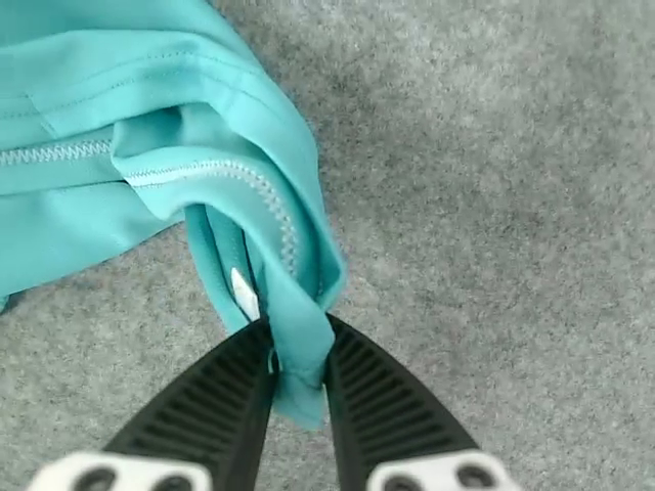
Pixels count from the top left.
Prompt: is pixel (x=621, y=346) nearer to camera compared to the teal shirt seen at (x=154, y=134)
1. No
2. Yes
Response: 1

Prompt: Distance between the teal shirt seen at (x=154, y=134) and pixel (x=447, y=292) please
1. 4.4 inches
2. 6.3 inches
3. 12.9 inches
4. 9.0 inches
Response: 2

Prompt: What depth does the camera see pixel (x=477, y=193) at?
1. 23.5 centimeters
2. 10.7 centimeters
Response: 1

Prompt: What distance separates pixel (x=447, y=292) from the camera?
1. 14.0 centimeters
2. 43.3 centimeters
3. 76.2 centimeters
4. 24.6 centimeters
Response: 4

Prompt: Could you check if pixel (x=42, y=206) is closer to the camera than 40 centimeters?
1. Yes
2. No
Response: 1

